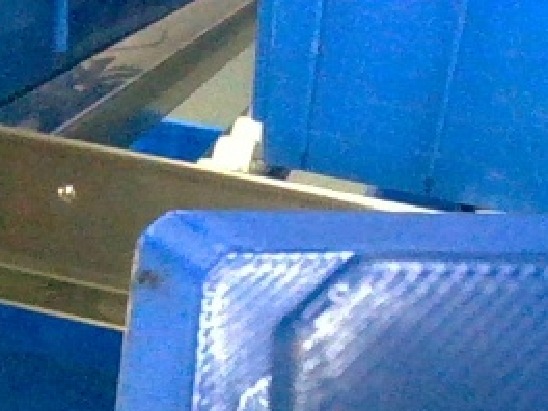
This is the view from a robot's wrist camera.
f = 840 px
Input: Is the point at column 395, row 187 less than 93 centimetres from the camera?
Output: yes
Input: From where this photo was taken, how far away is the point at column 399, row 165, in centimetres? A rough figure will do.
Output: 41
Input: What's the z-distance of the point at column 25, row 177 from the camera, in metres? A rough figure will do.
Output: 0.39
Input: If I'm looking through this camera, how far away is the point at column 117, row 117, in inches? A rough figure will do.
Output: 18
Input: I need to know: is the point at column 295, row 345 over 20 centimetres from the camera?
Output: no
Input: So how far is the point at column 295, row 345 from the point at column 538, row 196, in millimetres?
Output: 345
